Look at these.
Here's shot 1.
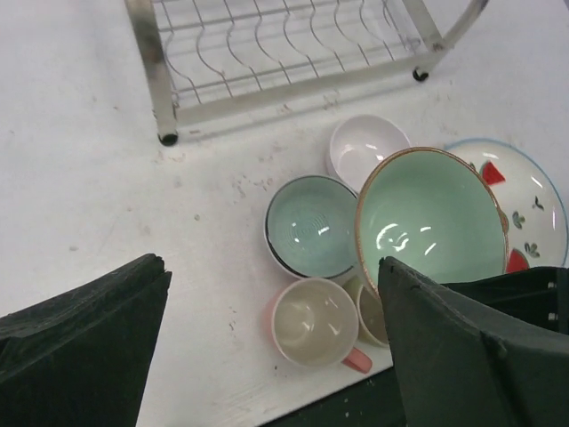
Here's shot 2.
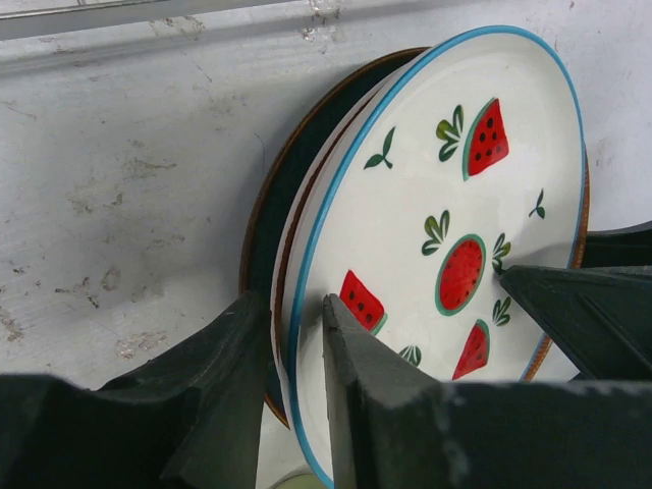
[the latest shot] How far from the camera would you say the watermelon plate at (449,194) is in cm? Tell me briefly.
Looks like 18.8 centimetres.
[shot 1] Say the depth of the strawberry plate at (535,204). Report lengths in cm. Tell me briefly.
Close to 48.8 centimetres.
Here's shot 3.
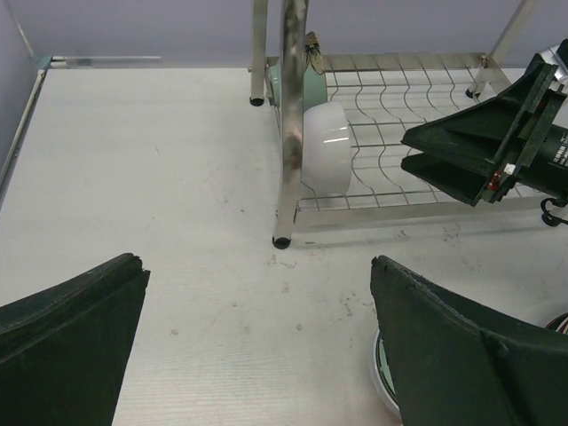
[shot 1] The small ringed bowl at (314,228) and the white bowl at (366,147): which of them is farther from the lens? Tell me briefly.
The white bowl.
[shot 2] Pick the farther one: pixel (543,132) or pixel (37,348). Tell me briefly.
Looks like pixel (543,132).
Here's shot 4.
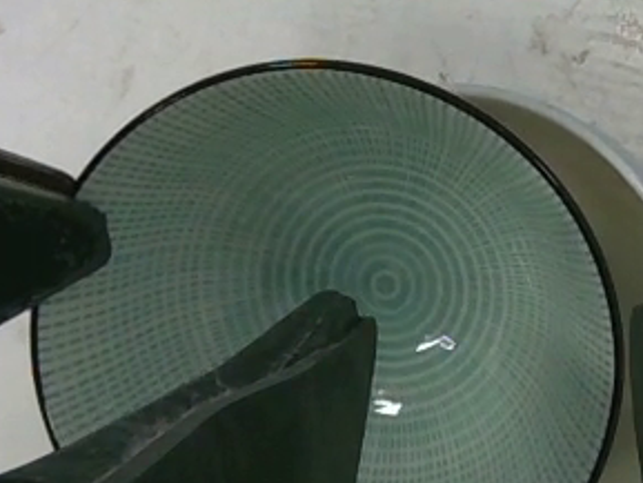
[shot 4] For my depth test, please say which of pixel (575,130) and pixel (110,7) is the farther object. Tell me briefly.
That's pixel (110,7).
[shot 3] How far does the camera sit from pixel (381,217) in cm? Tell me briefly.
I'd say 45.6 centimetres.
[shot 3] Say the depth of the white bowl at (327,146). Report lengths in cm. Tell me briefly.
Around 41.4 centimetres.
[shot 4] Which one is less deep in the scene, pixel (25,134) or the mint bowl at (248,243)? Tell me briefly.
The mint bowl at (248,243).
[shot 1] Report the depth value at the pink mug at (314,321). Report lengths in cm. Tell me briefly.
The pink mug at (314,321) sits about 43.7 centimetres away.
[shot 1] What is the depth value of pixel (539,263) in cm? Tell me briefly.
That's 46.8 centimetres.
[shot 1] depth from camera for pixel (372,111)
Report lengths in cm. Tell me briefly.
I'd estimate 54.5 centimetres.
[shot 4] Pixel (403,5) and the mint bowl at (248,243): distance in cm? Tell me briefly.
About 11.4 centimetres, straight-line.
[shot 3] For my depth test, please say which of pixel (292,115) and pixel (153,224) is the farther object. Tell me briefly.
Pixel (153,224) is more distant.
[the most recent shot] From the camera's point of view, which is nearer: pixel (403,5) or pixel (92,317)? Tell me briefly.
That would be pixel (92,317).
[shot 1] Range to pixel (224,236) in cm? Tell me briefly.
I'd estimate 45.4 centimetres.
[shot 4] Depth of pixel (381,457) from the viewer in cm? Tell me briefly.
20.6 centimetres.
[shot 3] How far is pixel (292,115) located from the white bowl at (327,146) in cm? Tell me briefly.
The distance is about 8.1 centimetres.
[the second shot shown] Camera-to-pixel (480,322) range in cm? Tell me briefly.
Around 23.1 centimetres.
